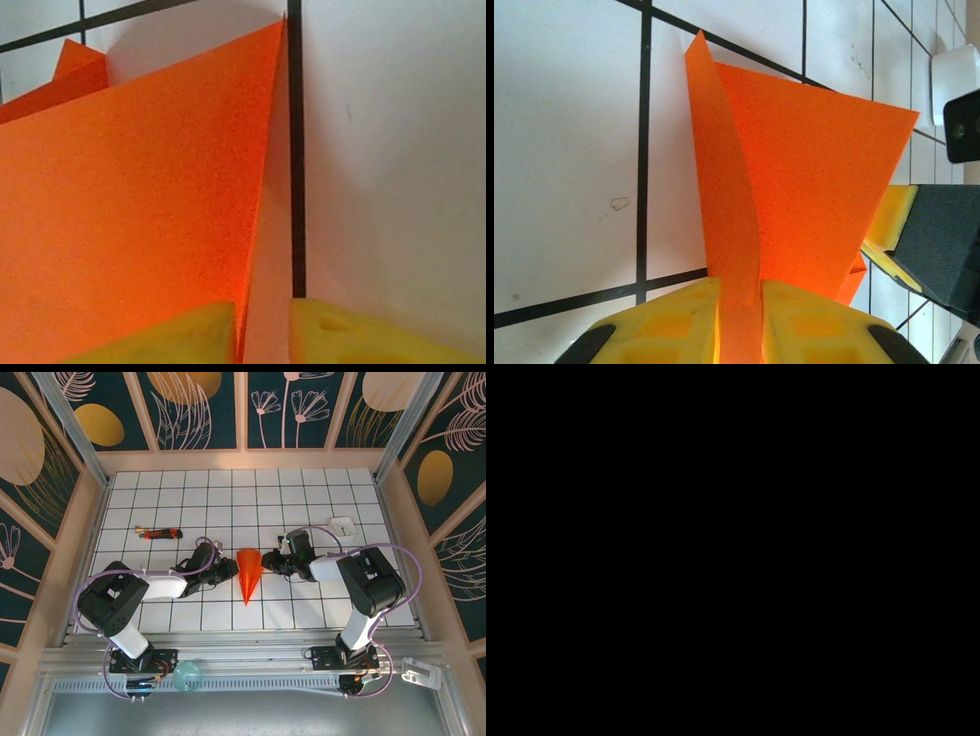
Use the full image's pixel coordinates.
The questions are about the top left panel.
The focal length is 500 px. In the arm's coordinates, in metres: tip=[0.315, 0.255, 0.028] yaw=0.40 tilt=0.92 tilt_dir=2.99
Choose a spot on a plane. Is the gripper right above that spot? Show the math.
Plane: pixel (100, 213)
Where the gripper would land: (315, 305)
Error right in the image ≈ -0.033 m
Error up in the image ≈ 0.019 m
Image right, in the arm's axes = (cos(yaw), sin(yaw)) = (cos(0.40), sin(0.40)) = (0.921, 0.389)
Image up, in the arm's axes = (-sin(yaw), cos(yaw)) = (-0.389, 0.921)
Move = error right × image right + error up × image up = -0.033 × (0.921, 0.389) + 0.019 × (-0.389, 0.921) = (-0.038, 0.005) m
New position = tip + move = (0.315, 0.255) + (-0.038, 0.005) = (0.277, 0.260) m
Distance to move = √((-0.038)² + 0.005²) = 0.038 m
Lined up (within 0.02 m)? 0.038 ≥ 0.02, so no
